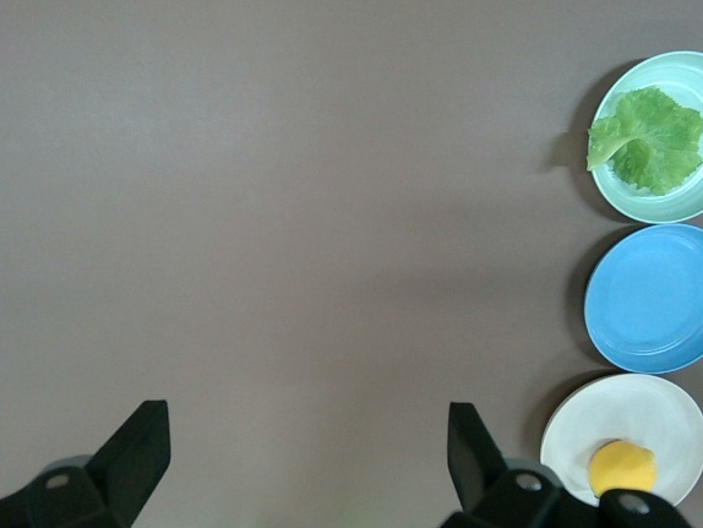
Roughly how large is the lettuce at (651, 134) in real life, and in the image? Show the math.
Physical size ~ 10.9 cm
Edge pixels: (627, 183), (670, 97)
Size in pixels = sqrt((670 - 627)**2 + (183 - 97)**2) = 96 px
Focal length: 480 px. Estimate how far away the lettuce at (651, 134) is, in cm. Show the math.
Distance = focal length * physical size / size in pixels = 480 * 10.9 / 96 = 54.5 cm
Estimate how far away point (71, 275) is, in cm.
59.1
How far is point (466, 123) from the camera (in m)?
0.569
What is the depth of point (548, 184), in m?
0.587
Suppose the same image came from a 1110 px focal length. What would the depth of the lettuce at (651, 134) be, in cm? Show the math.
Distance = focal length * physical size / size in pixels = 1110 * 10.9 / 96 = 126.0 cm
